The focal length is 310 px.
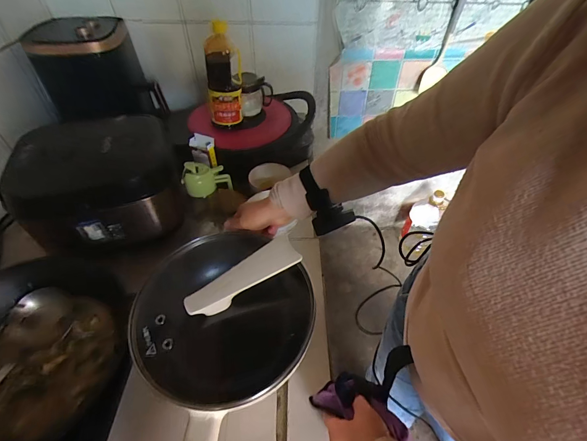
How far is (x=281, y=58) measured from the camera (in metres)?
1.03

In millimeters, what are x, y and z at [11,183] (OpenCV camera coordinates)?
(-462, -60, 505)

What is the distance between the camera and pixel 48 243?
581 millimetres

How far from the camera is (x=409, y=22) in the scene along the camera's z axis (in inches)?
36.24

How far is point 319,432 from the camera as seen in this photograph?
48.5 cm

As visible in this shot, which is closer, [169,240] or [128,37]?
[169,240]

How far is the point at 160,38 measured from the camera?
933mm

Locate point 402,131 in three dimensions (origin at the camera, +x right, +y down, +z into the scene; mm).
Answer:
(120, -98, 341)

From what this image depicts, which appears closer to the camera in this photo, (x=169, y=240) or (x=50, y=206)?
(x=50, y=206)

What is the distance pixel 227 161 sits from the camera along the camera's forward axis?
0.82 m

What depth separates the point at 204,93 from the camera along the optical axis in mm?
1027

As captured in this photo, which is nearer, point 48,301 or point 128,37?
point 48,301

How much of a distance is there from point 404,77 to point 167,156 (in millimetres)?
818

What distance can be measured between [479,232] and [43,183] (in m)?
0.64

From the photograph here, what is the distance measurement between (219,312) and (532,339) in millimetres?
371

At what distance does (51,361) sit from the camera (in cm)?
47.0

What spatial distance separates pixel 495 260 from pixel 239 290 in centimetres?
32.3

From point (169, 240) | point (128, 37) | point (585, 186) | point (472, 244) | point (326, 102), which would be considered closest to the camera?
point (585, 186)

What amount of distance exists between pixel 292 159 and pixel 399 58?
498 millimetres

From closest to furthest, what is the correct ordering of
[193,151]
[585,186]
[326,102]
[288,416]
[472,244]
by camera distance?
[585,186], [472,244], [288,416], [193,151], [326,102]

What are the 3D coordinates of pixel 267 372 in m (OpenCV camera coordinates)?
(-0.040, 0.238, 0.484)

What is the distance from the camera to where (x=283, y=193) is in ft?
1.60

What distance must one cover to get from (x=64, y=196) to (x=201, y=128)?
376 mm
